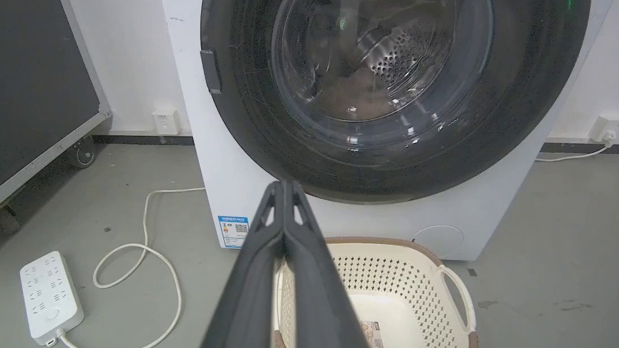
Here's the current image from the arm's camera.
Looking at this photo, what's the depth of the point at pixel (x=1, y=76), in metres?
0.630
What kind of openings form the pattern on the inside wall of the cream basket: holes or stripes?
Holes
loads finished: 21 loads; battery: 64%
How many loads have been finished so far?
So far, 21 loads have been finished.
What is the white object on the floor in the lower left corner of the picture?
A power strip
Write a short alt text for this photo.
A gripper points toward a front-loading washing machine with a laundry basket on the floor in front of it.
